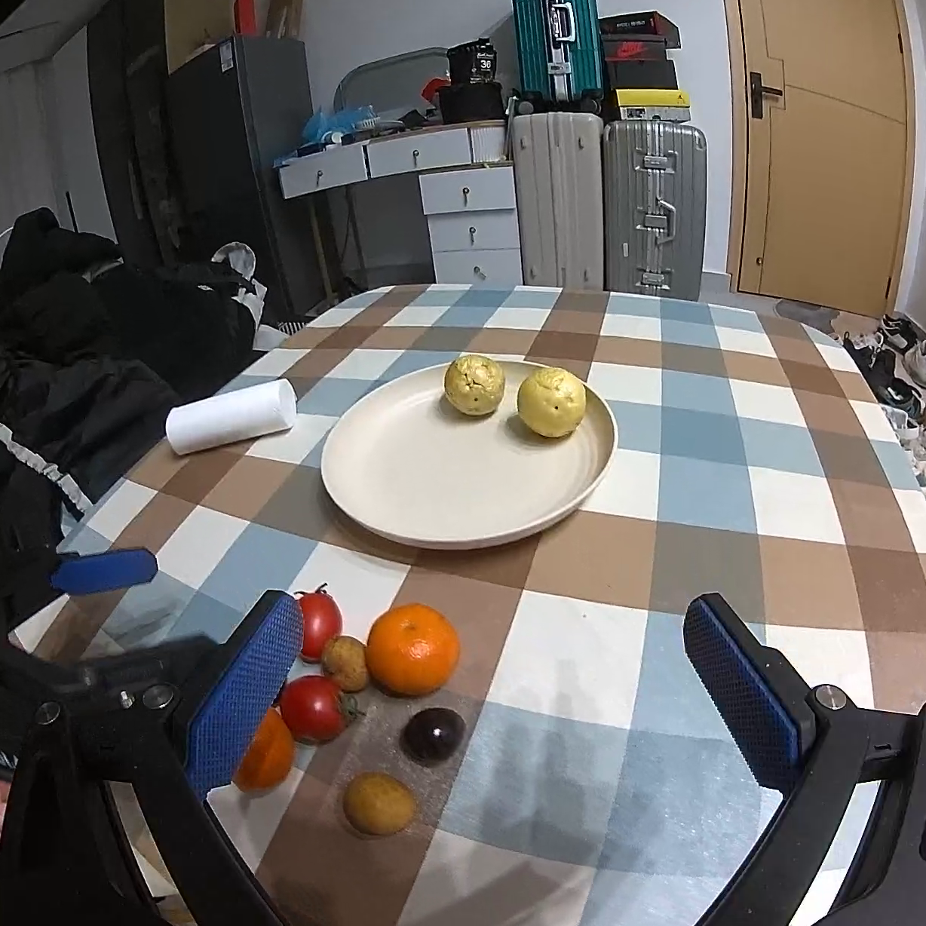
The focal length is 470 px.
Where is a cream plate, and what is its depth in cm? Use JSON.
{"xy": [442, 476], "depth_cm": 32.0}
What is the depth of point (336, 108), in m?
1.668
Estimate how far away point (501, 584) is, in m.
0.251
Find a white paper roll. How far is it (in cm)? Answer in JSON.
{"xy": [231, 416], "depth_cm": 36.1}
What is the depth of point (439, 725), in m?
0.172
